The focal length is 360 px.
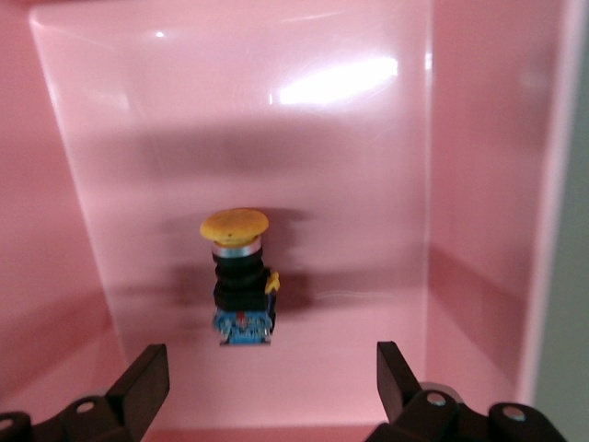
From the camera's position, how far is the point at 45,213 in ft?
0.683

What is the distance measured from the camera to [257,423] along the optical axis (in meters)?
0.276

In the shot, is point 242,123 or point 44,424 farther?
point 242,123

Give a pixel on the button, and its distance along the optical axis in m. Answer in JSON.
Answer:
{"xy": [241, 277], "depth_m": 0.207}

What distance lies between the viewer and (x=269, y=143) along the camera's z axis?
0.211 meters

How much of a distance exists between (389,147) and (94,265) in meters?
0.208

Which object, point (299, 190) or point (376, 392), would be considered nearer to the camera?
point (299, 190)

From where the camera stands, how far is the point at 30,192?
0.200 metres

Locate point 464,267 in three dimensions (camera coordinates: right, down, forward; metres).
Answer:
(0.087, 0.024, 0.185)

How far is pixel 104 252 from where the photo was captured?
23.8 cm

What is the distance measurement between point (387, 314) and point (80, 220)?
213 millimetres

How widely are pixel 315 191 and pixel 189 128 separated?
0.275ft

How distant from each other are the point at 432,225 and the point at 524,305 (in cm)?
7.3

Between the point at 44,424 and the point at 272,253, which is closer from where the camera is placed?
the point at 44,424

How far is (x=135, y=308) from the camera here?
250mm

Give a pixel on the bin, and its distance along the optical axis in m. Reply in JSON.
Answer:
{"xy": [479, 184], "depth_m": 0.164}

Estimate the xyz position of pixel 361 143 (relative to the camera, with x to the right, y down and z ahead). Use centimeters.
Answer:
(3.8, -4.6, 20.8)

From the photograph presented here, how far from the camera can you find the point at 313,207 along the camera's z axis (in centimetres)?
22.1

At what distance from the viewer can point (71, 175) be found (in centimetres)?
22.3
